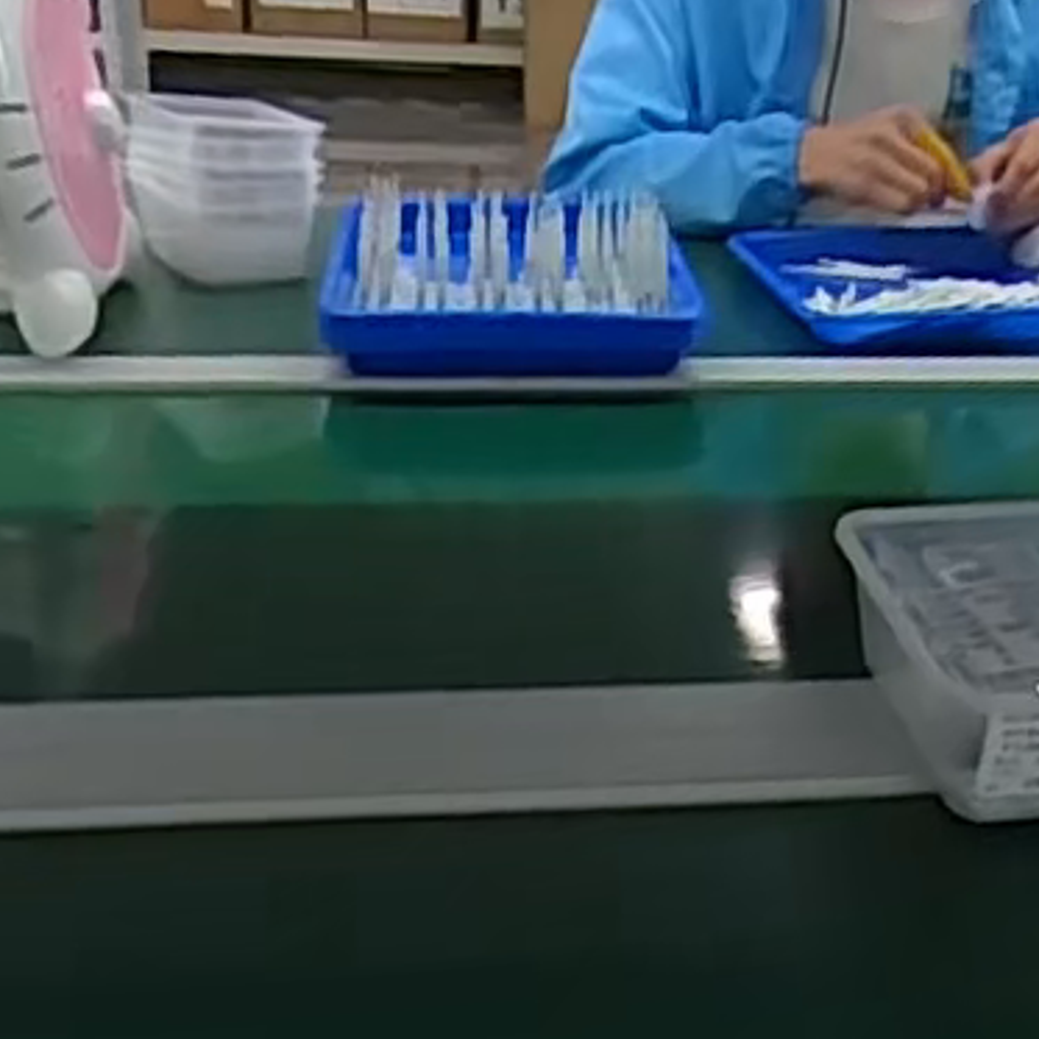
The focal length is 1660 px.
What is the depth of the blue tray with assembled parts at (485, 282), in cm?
113.3
